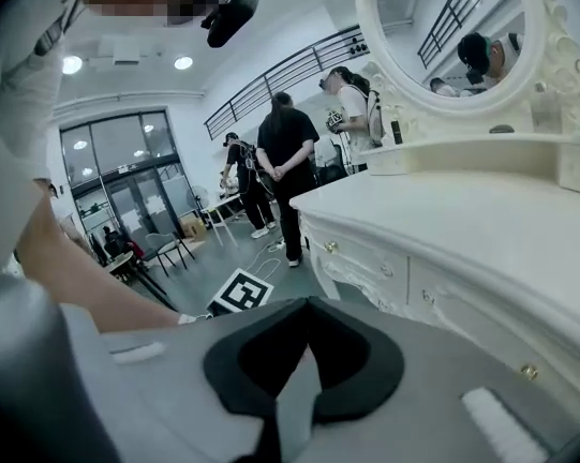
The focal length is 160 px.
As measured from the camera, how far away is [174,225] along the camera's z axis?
4.475 metres

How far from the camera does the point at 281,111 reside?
1076 millimetres

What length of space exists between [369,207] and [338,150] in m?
2.042

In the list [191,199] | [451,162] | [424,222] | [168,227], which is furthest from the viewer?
[191,199]

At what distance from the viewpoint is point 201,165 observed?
4.940 metres

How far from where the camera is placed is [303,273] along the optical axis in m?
1.448

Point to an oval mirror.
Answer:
(447, 17)

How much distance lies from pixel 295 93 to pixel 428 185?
4.336 meters

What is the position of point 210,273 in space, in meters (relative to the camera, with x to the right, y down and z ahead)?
(-1.056, 0.570, 2.075)

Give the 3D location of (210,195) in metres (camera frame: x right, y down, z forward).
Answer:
(-2.690, -1.165, 5.187)

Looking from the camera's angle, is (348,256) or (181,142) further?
(181,142)

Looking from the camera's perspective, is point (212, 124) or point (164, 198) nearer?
point (164, 198)

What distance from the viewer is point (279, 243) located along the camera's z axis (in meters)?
2.152

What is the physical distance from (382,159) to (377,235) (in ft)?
1.188

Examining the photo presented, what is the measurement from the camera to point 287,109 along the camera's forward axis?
3.522 feet

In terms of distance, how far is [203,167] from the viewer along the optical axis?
4999 mm

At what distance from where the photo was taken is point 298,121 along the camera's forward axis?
41.97 inches

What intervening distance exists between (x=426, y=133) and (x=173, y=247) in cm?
316.9
